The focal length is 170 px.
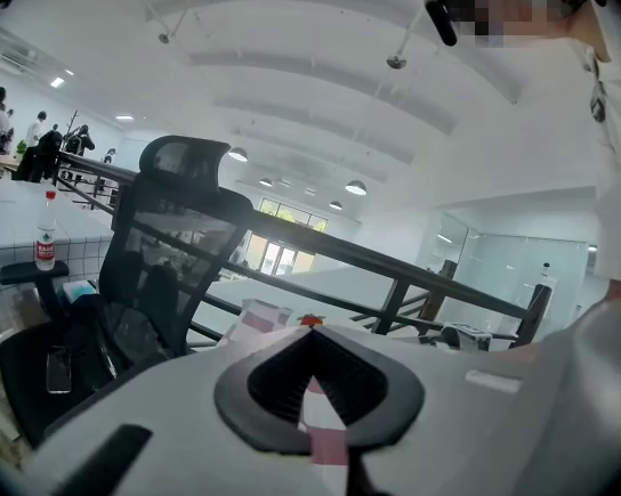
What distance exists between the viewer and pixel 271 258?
5.908 metres

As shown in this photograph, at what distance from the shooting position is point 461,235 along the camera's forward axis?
11.639 ft

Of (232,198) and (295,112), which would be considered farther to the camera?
(295,112)

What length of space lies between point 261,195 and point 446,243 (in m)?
6.109

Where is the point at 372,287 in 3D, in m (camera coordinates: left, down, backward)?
(-0.810, 0.522, -2.162)

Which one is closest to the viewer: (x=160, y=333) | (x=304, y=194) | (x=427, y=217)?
(x=160, y=333)

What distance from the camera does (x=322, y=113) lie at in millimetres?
3422

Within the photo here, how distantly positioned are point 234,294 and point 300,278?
0.849 meters

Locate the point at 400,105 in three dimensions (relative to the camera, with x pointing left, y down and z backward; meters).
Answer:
(-1.703, -2.682, -2.488)

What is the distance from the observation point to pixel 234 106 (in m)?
3.609

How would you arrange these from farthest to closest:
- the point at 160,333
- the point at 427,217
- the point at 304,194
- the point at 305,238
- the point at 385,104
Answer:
the point at 304,194 > the point at 427,217 > the point at 385,104 > the point at 305,238 > the point at 160,333

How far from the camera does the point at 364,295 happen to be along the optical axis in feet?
7.042

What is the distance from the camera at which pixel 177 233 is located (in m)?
0.424

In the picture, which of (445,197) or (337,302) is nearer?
(337,302)

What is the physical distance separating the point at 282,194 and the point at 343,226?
2522mm

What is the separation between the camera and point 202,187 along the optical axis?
0.417 meters

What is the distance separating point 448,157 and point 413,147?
104.9 centimetres

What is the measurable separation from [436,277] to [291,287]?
2.109 feet

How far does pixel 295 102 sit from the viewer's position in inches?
128.60

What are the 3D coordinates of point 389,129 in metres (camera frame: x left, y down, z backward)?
(-1.775, -2.634, -3.205)

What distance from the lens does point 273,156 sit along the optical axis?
535.4 cm

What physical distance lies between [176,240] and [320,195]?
19.696 feet
